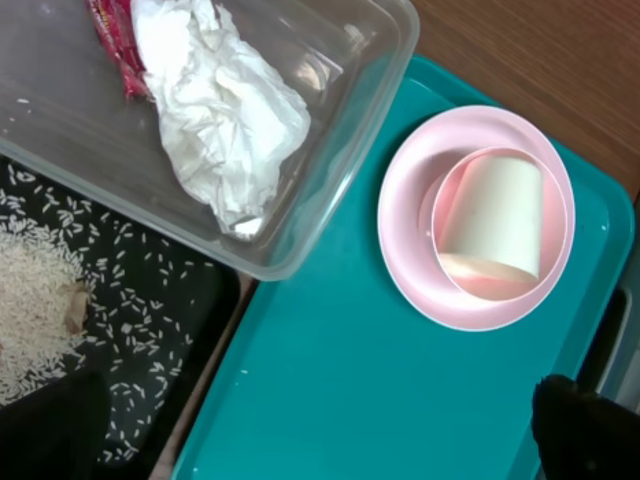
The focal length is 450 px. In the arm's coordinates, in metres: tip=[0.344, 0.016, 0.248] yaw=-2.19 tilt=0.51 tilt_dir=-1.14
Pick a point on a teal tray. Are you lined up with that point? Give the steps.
Teal tray: at (359, 392)
Going straight down, the gripper lands at: (233, 271)
Offset right in the picture ≈ 0.104 m
Offset up in the picture ≈ -0.104 m
Picture right, in the arm's axes = (cos(yaw), sin(yaw)) = (cos(-2.19), sin(-2.19)) = (-0.580, -0.814)
Picture up, in the arm's axes = (-sin(yaw), cos(yaw)) = (0.814, -0.580)
Move = offset right × picture right + offset up × picture up = 0.104 × (-0.580, -0.814) + (-0.104) × (0.814, -0.580) = (-0.145, -0.024) m
Goal = tip + move = (0.344, 0.016) + (-0.145, -0.024) = (0.199, -0.008) m
Length of the move = √((-0.145)² + (-0.024)²) = 0.147 m
Lined up (within 0.02 m)? 0.147 ≥ 0.02, so no
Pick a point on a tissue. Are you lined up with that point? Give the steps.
Tissue: at (235, 117)
Going straight down, the gripper lands at: (233, 271)
Offset right in the picture ≈ -0.003 m
Offset up in the picture ≈ 0.107 m
Picture right, in the arm's axes = (cos(yaw), sin(yaw)) = (cos(-2.19), sin(-2.19)) = (-0.580, -0.814)
Picture up, in the arm's axes = (-sin(yaw), cos(yaw)) = (0.814, -0.580)
Move = offset right × picture right + offset up × picture up = -0.003 × (-0.580, -0.814) + 0.107 × (0.814, -0.580) = (0.089, -0.060) m
Goal = tip + move = (0.344, 0.016) + (0.089, -0.060) = (0.433, -0.044) m
Length of the move = √(0.089² + (-0.060)²) = 0.107 m
Lined up (within 0.02 m)? 0.107 ≥ 0.02, so no
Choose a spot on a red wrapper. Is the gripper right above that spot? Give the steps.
Red wrapper: at (107, 15)
Going straight down, the gripper lands at: (233, 271)
Offset right in the picture ≈ -0.081 m
Offset up in the picture ≈ 0.163 m
Picture right, in the arm's axes = (cos(yaw), sin(yaw)) = (cos(-2.19), sin(-2.19)) = (-0.580, -0.814)
Picture up, in the arm's axes = (-sin(yaw), cos(yaw)) = (0.814, -0.580)
Move = offset right × picture right + offset up × picture up = -0.081 × (-0.580, -0.814) + 0.163 × (0.814, -0.580) = (0.180, -0.029) m
Goal = tip + move = (0.344, 0.016) + (0.180, -0.029) = (0.524, -0.013) m
Length of the move = √(0.180² + (-0.029)²) = 0.182 m
Lined up (within 0.02 m)? 0.182 ≥ 0.02, so no
